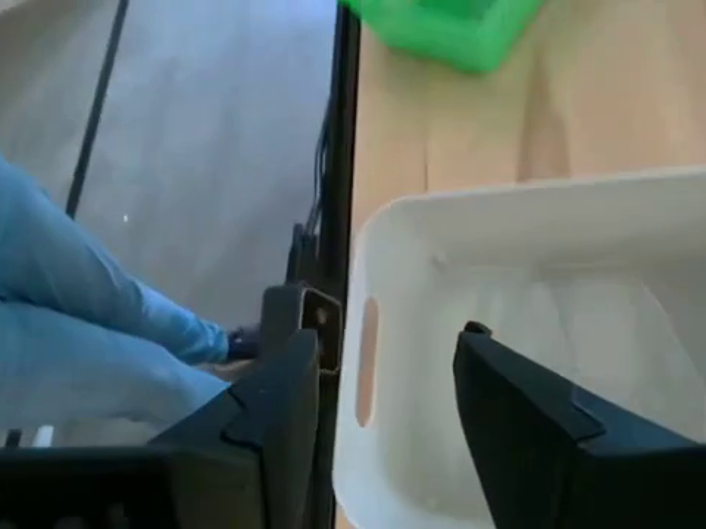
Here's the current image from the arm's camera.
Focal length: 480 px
**If the end effector should aim straight at the green basket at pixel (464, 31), what in-plane move is needed?
[A] 5.8 cm right, 8.6 cm down
[B] 5.8 cm right, 8.6 cm up
[C] 5.8 cm left, 8.6 cm up
[D] 5.8 cm left, 8.6 cm down**
B

**How much further along its pointing direction must the tool tip go to reach the level of the white bin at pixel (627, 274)?
[A] 3.0 cm
[B] 6.2 cm
[C] 13.1 cm
[D] 27.3 cm**
C

**Project the fingertip-to-green basket vector onto the approach axis: how long is it?
[A] 88.6 cm
[B] 42.8 cm
[C] 20.7 cm
[D] 10.0 cm**
C

**Need to know: does aligning with the white bin require a leftward move of the jaws?
[A] No
[B] Yes**
A

